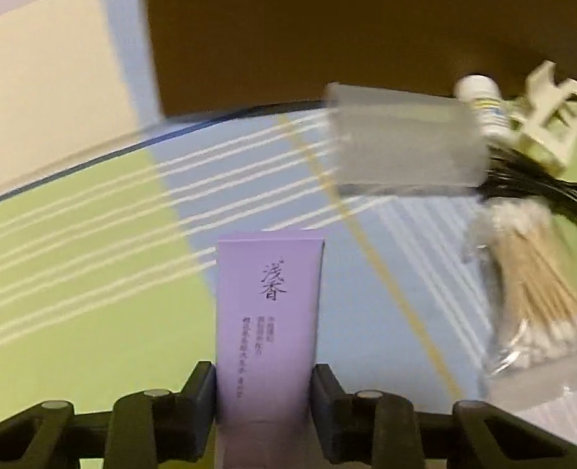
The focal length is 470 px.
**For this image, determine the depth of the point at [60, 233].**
Its depth is about 19.1 centimetres.

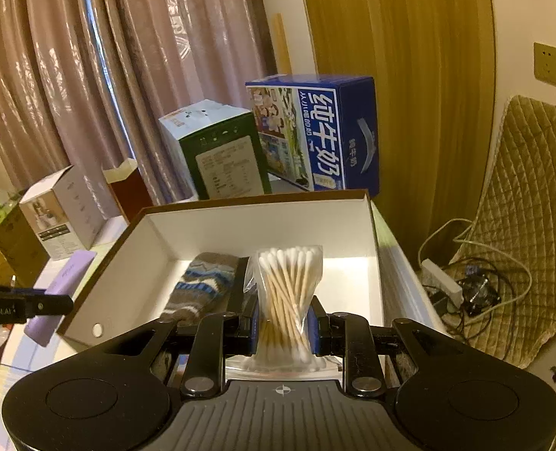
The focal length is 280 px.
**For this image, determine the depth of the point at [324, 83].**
Its depth is about 38.4 centimetres.

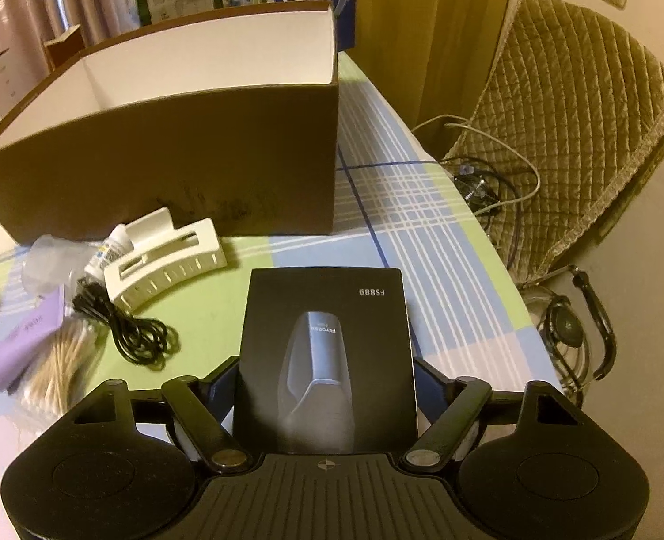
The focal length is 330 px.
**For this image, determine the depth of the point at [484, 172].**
Its depth is about 73.2 centimetres.

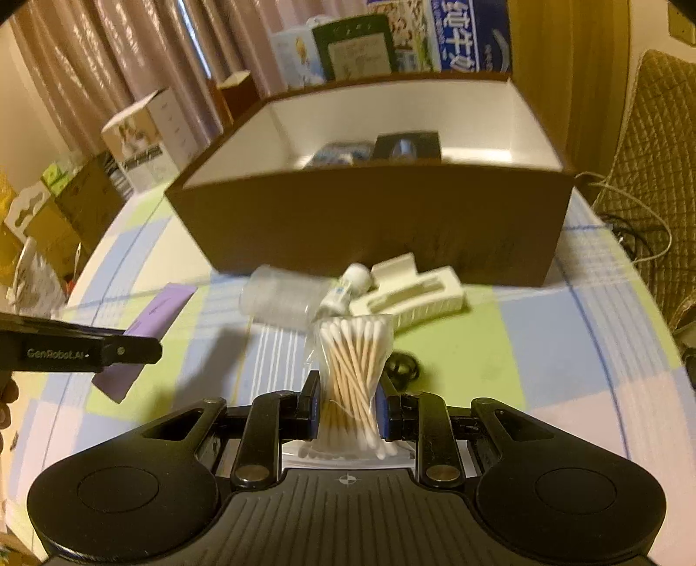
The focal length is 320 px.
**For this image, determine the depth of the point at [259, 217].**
Its depth is about 26.2 centimetres.

